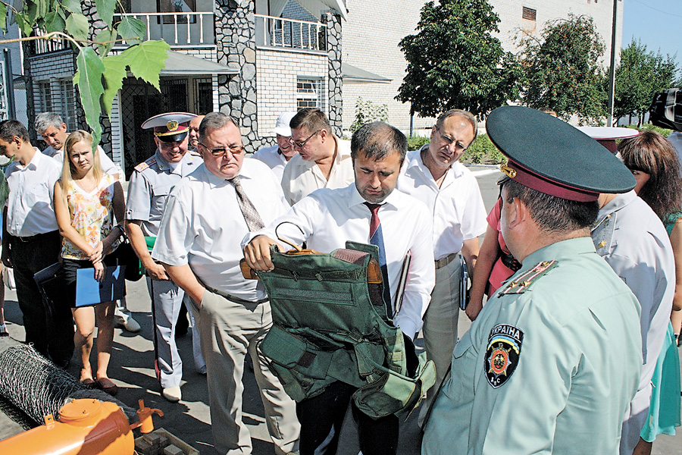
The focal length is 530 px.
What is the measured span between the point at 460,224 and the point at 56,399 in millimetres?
2814

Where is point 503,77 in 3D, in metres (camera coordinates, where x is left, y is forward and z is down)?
(-6.99, 22.86, -6.44)

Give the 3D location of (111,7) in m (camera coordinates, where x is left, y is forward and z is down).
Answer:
(0.67, 1.54, -0.64)

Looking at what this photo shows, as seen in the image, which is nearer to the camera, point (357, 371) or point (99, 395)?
point (357, 371)

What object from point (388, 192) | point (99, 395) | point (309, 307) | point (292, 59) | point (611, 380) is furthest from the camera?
point (292, 59)

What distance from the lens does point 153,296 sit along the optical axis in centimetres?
414

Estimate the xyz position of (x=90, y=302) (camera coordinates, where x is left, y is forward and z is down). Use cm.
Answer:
(186, 394, 56)

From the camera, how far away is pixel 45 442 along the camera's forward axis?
236cm

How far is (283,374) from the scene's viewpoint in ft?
7.32

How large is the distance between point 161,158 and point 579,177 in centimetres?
349

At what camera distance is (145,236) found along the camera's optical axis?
13.8ft

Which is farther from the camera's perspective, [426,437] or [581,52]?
[581,52]

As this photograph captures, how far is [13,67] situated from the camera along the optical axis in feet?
63.7

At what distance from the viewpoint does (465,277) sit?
3580 millimetres

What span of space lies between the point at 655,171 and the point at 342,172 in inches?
84.5

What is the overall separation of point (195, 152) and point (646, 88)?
3896 centimetres

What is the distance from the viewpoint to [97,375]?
4145 mm

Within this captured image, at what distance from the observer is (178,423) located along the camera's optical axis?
3717 millimetres

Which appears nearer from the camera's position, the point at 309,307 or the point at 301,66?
the point at 309,307

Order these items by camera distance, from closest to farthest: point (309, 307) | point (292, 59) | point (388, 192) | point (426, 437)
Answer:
point (426, 437) < point (309, 307) < point (388, 192) < point (292, 59)

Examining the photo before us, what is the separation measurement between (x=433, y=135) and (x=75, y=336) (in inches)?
123

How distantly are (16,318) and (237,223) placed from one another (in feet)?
13.1

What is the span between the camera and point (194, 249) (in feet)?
10.00
